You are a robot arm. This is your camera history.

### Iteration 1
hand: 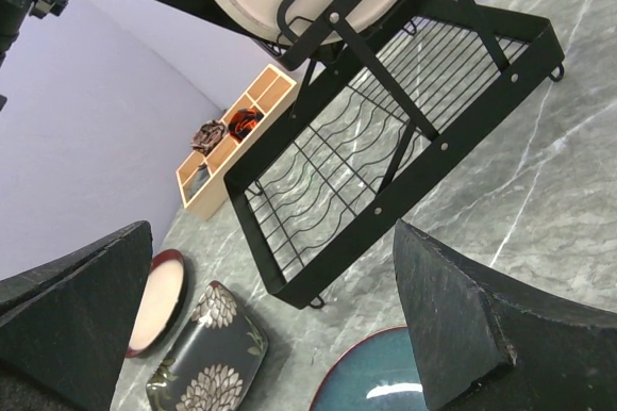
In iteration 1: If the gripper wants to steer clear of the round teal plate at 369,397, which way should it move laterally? Left.

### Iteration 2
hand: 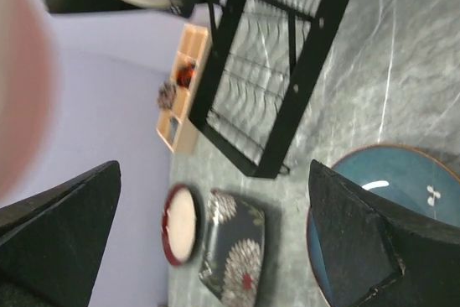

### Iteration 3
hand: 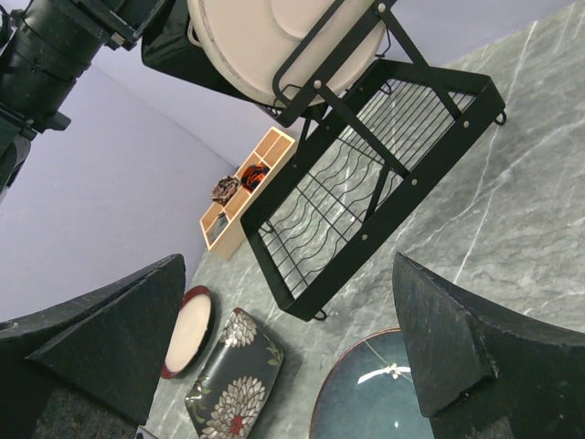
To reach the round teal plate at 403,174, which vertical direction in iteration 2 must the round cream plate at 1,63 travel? Down.
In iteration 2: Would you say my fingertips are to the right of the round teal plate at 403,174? No.
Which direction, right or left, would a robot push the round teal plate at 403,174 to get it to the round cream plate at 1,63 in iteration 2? Left.
